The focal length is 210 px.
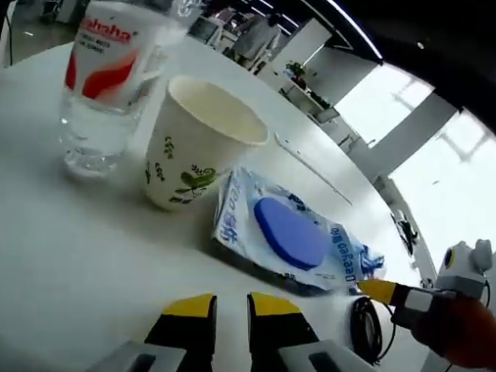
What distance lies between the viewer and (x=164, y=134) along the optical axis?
0.331 feet

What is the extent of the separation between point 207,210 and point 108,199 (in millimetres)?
82

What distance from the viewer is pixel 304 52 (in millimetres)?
4772

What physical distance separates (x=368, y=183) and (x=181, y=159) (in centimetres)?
125.5

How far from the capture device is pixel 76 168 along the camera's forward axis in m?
0.106

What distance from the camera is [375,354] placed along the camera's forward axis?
6.33 inches

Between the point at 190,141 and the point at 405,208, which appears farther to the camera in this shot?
the point at 405,208

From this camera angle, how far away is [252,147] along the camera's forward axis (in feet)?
0.365

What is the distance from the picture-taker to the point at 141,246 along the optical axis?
0.114 m

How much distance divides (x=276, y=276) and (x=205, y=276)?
0.073 metres

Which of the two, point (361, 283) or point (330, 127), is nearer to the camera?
point (361, 283)

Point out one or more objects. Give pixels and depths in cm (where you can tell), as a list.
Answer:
- water bottle [109, 78]
- cup [191, 142]: 9.8 cm
- desk [2, 235]

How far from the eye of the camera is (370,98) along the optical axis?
3.319 metres

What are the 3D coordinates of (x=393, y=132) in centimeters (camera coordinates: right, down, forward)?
(233.9, -90.4, 264.5)

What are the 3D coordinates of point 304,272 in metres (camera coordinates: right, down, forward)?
(0.058, 0.085, 0.189)

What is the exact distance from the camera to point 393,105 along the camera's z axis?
9.257 ft

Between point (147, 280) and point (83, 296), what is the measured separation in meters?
0.042

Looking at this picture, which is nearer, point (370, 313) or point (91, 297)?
point (91, 297)
